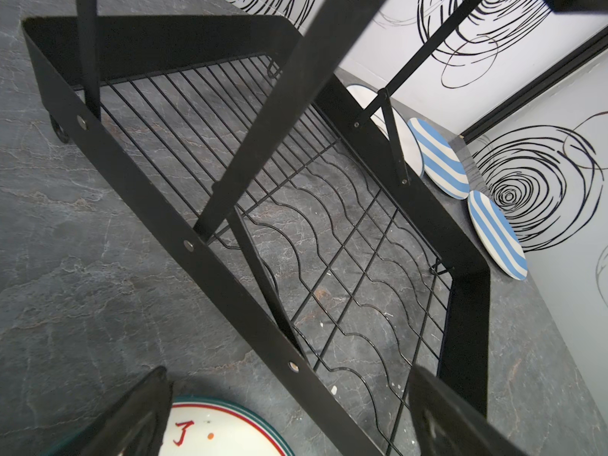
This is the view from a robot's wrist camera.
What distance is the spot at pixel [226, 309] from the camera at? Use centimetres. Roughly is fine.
The estimated depth of the spot at pixel [226, 309] from the camera is 17 cm.
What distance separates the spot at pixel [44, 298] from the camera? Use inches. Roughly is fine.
The z-distance from the camera to the spot at pixel [44, 298] is 6 in.
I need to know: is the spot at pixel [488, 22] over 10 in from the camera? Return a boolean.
true
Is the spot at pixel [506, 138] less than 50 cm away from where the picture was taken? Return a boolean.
false
